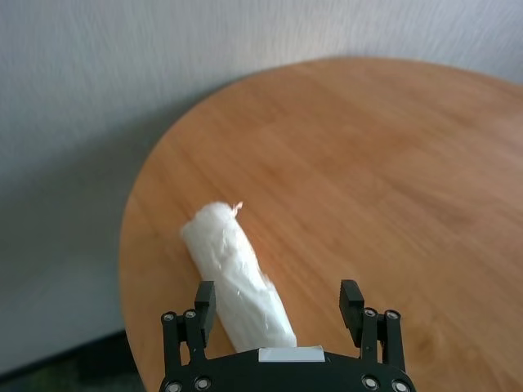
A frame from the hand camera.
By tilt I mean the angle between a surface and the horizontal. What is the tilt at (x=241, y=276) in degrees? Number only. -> 10
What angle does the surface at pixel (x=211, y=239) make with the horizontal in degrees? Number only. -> 17
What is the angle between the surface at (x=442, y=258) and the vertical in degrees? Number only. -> 90
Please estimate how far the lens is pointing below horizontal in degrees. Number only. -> 49
